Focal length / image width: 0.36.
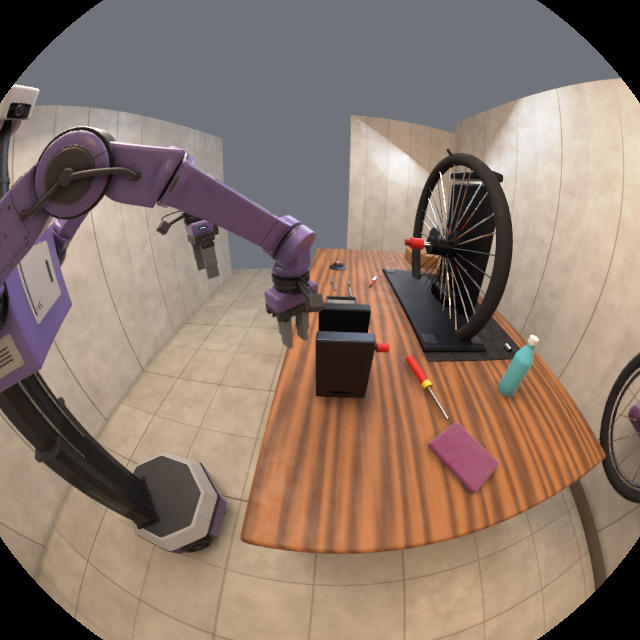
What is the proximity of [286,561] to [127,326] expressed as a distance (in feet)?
6.32

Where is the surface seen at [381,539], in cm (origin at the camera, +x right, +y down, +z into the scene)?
(11.7, 41.9, 29.3)

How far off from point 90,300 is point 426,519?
2005 mm

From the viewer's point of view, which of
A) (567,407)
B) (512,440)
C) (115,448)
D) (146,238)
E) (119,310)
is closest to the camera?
(512,440)

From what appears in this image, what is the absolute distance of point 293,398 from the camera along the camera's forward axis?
0.62 metres

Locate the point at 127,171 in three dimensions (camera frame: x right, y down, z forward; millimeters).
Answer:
(-182, -140, 134)

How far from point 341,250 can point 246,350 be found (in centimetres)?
121.6

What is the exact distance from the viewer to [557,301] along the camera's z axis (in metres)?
1.10

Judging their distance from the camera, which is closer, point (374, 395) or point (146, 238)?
point (374, 395)

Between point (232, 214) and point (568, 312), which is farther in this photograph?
point (568, 312)

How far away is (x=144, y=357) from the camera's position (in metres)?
1.65

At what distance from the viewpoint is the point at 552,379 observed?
0.60 meters

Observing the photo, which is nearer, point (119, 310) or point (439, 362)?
point (439, 362)

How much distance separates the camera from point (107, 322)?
1217 millimetres

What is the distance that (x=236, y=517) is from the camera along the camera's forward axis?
0.80 meters

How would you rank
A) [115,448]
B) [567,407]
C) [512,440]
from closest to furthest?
[512,440] < [567,407] < [115,448]

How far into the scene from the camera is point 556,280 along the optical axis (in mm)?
1100

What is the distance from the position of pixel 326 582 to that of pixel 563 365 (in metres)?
1.98

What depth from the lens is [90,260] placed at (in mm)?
998

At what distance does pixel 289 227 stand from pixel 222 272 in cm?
325.2

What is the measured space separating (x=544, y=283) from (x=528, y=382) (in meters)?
1.31

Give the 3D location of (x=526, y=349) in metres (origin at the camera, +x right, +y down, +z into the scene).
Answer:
(0.620, 0.089, 0.502)

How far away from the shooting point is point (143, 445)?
104.5 cm
